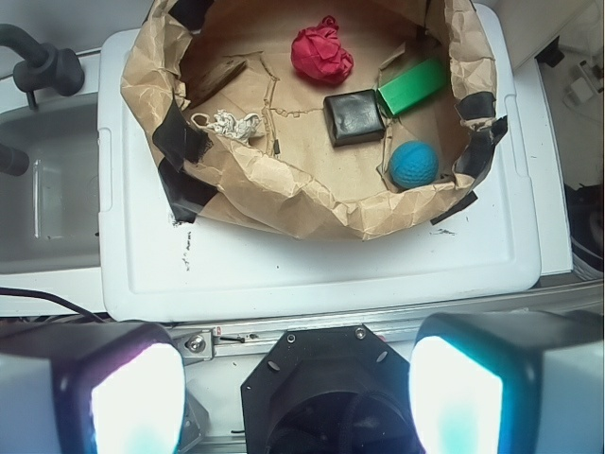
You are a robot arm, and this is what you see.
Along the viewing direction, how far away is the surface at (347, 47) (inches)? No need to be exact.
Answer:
11 in
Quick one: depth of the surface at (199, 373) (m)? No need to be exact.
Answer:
0.29 m
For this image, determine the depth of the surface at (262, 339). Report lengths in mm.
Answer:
289 mm
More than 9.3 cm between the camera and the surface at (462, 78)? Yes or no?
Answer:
Yes
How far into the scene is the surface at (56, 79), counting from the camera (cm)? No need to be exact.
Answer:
31 cm
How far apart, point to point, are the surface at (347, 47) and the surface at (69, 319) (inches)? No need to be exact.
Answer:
15 in
